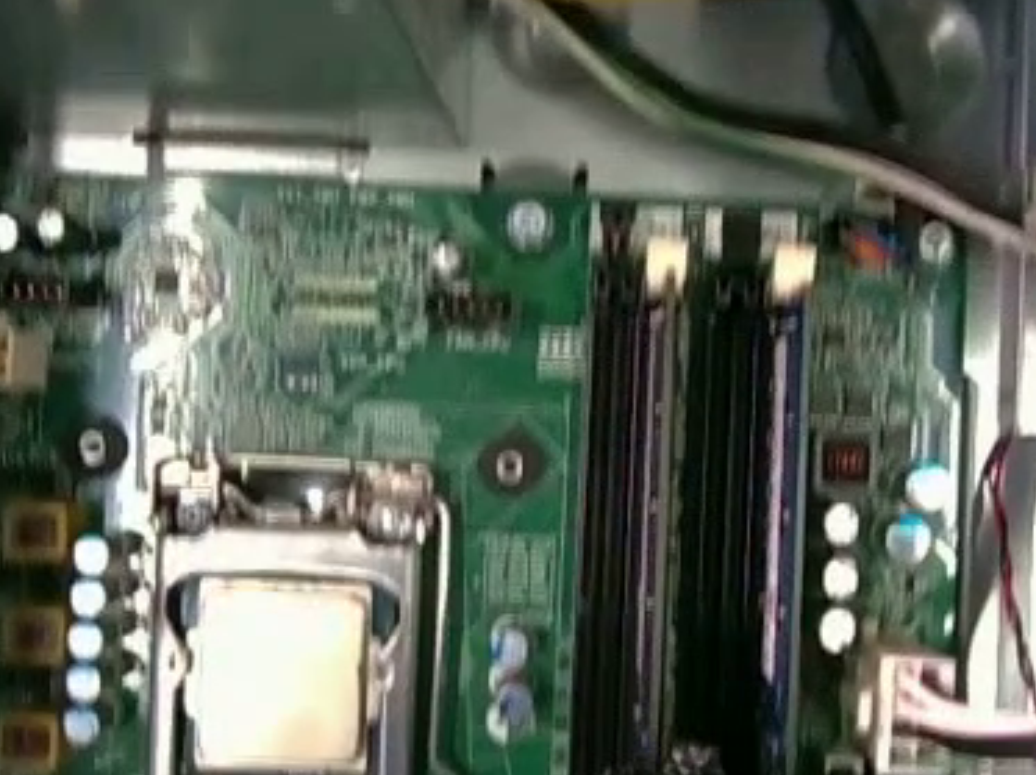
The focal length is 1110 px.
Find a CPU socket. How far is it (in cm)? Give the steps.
Location: (290, 556)
Edge pixels: (154, 643), (418, 655)
Span in pixels = √((418 - 154)² + (655 - 643)²) = 264 px
Physical span ≈ 4.6 cm
Distance = focal length × physical span / span in pixels = 1110 × 4.6 / 264 = 19.3 cm
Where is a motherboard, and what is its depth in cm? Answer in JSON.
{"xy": [209, 556], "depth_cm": 19.1}
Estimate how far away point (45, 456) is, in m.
0.197
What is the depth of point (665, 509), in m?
0.192
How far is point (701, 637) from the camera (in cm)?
19.1
